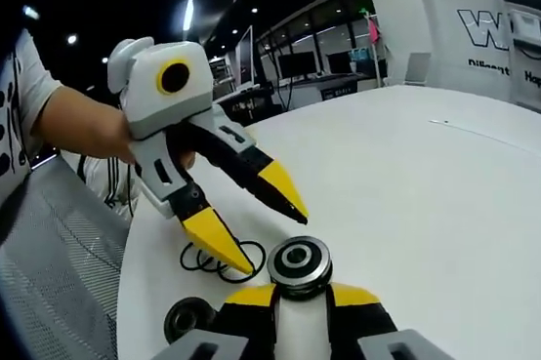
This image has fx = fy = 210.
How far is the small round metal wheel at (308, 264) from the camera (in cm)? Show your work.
Actual size ~ 3.9 cm
Endpoints: (271, 277), (330, 258)
Size in the image = sqrt((330 - 271)**2 + (277 - 258)**2) = 62 px
Depth = focal length * actual size / size in the image = 210 * 3.9 / 62 = 13.2 cm
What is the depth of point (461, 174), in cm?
18.6
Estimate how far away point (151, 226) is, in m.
0.239
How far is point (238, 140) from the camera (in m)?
0.159
